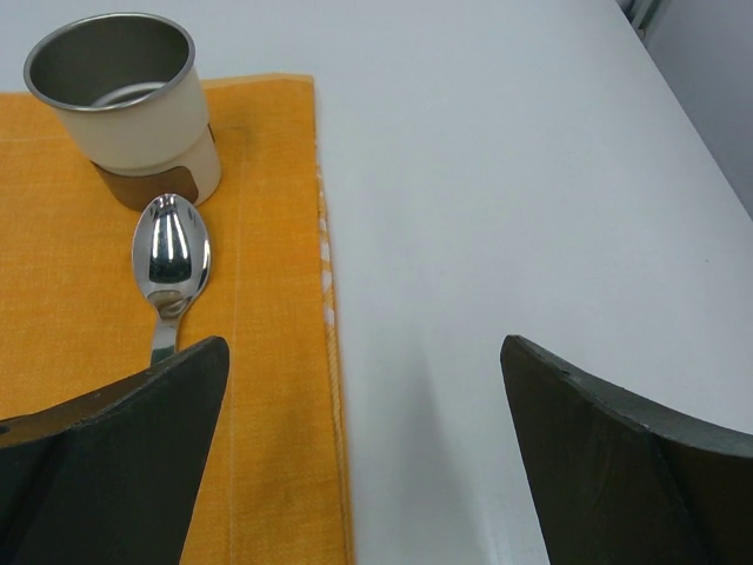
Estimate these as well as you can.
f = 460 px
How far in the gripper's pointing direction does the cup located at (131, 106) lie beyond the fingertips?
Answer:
About 11.7 cm
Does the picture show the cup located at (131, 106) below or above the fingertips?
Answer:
Above
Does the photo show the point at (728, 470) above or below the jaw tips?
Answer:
Below
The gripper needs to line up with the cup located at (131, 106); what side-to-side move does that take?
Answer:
Left 10.8 cm
